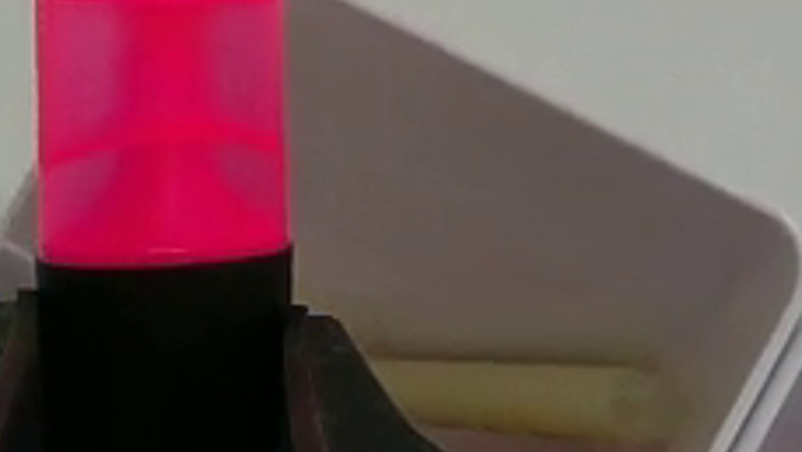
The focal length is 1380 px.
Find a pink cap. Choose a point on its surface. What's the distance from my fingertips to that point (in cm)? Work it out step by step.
Where the fingertips would meet: at (171, 351), depth ≈ 14.9 cm
Pink cap: at (155, 145), depth ≈ 13.4 cm
Ahead = object depth − fingertip depth = 13.4 − 14.9 = -1.5 cm
Right of the fingertips ≈ -0.1 cm
Down from the fingertips ≈ -2.2 cm
Distance = √(ahead² + right² + down²) = √((-1.5)² + (-0.1)² + (-2.2)²) = 2.7 cm
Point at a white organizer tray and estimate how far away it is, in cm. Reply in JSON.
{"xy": [747, 327], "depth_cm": 17.1}
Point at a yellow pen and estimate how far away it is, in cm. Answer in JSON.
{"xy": [520, 387], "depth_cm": 21.2}
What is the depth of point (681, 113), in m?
0.34
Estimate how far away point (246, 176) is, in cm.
13.7
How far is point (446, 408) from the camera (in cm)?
22.3
